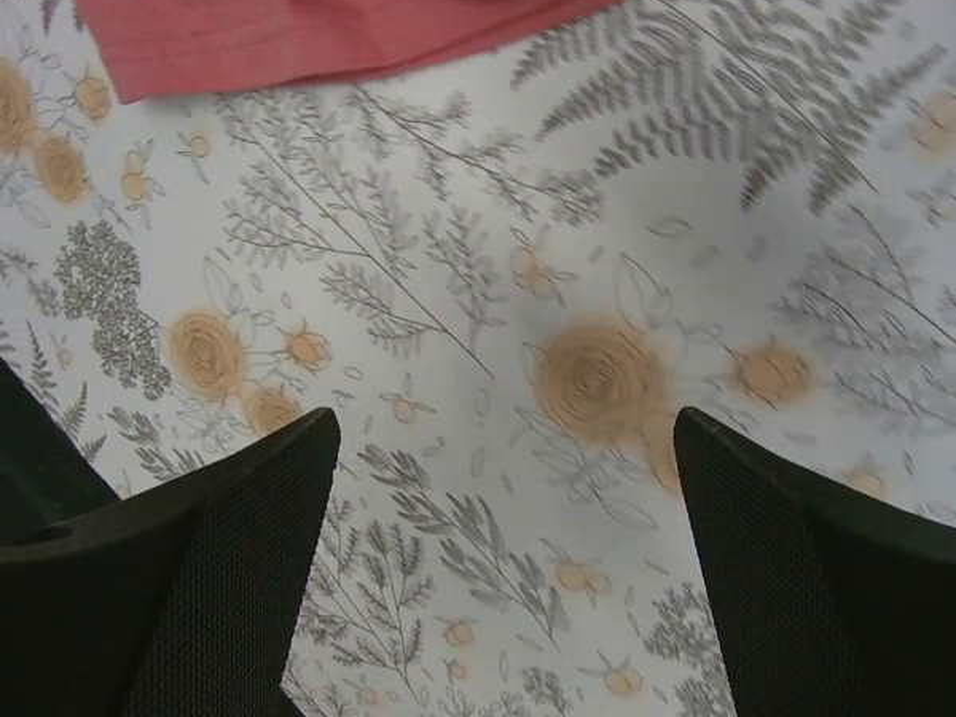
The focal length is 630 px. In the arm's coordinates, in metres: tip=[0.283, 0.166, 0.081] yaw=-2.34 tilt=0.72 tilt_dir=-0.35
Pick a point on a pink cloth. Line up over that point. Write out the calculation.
Pink cloth: at (182, 23)
Where the gripper would land: (576, 354)
Gap right in the image ≈ -0.145 m
Gap up in the image ≈ 0.114 m
Image right, in the arm's axes = (cos(yaw), sin(yaw)) = (cos(-2.34), sin(-2.34)) = (-0.696, -0.718)
Image up, in the arm's axes = (-sin(yaw), cos(yaw)) = (0.718, -0.696)
Move = gap right · image right + gap up · image up = -0.145 · (-0.696, -0.718) + 0.114 · (0.718, -0.696) = (0.183, 0.025) m
Goal = tip + move = (0.283, 0.166) + (0.183, 0.025) = (0.466, 0.191) m
Distance to move = √(0.183² + 0.025²) = 0.185 m
Lined up to begin with (within 0.02 m)? 0.185 ≥ 0.02, so no
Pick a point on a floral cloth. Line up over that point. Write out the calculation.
Floral cloth: at (724, 195)
Where the gripper would land: (576, 354)
Gap right in the image ≈ 0.043 m
Gap up in the image ≈ 0.053 m
Image right, in the arm's axes = (cos(yaw), sin(yaw)) = (cos(-2.34), sin(-2.34)) = (-0.696, -0.718)
Image up, in the arm's axes = (-sin(yaw), cos(yaw)) = (0.718, -0.696)
Move = gap right · image right + gap up · image up = 0.043 · (-0.696, -0.718) + 0.053 · (0.718, -0.696) = (0.008, -0.068) m
Goal = tip + move = (0.283, 0.166) + (0.008, -0.068) = (0.291, 0.098) m
Distance to move = √(0.008² + (-0.068)²) = 0.068 m
Lined up to begin with (within 0.02 m)? 0.068 ≥ 0.02, so no
